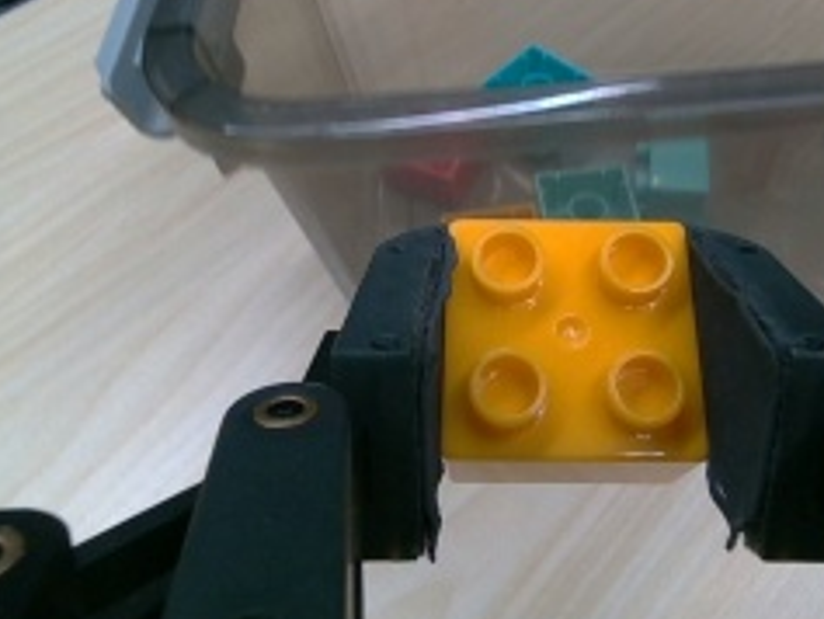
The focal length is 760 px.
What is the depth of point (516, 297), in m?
0.101
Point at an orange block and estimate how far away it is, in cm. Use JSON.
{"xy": [575, 405], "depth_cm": 9.5}
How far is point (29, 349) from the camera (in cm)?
26.6
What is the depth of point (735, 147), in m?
0.158
